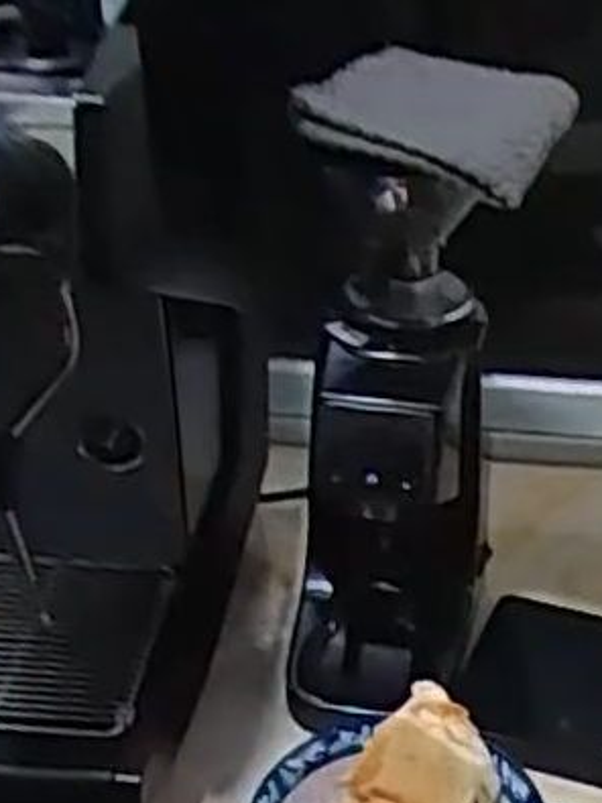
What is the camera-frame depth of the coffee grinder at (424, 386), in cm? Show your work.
Edge pixels: (391, 46), (382, 718)
True span across the view ≈ 45.2 cm
Span in pixels = √((391 − 382)² + (718 − 46)²) = 672 px
Focal length ≈ 1300 px
Depth = focal length × true span / span in pixels = 1300 × 45.2 / 672 = 87.4 cm
